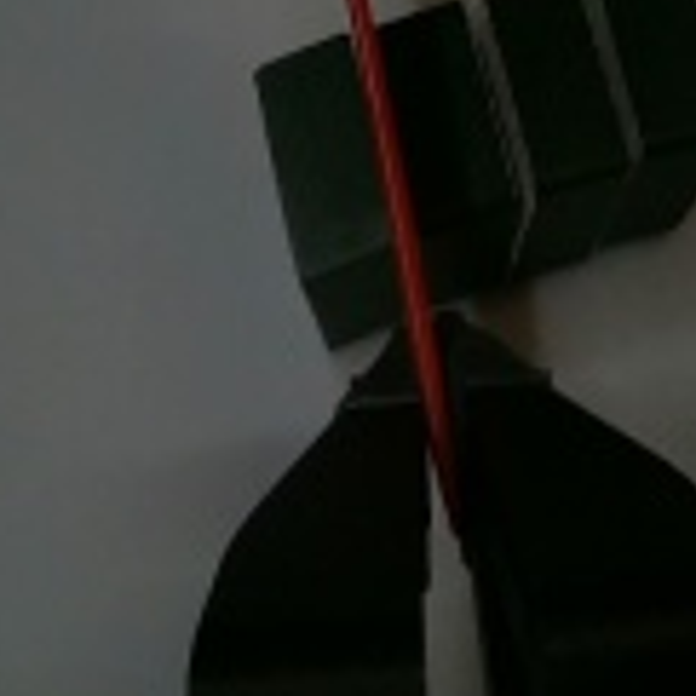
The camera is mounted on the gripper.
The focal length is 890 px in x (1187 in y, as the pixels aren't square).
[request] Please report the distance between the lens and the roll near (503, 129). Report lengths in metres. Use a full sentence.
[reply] The roll near (503, 129) is at a depth of 0.15 m.
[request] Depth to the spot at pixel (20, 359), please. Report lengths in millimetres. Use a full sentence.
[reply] The spot at pixel (20, 359) sits 188 mm from the camera.
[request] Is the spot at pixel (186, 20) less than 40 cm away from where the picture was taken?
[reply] yes
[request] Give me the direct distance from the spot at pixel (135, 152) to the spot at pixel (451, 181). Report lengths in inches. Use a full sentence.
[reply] The vector from the spot at pixel (135, 152) to the spot at pixel (451, 181) has a length of 3 in.
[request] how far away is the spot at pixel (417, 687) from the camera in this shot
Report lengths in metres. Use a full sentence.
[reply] The distance between the lens and the spot at pixel (417, 687) is 0.07 m.
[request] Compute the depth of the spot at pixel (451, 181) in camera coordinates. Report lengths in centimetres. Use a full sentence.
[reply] Along the camera's viewing axis, the spot at pixel (451, 181) is 15 cm out.
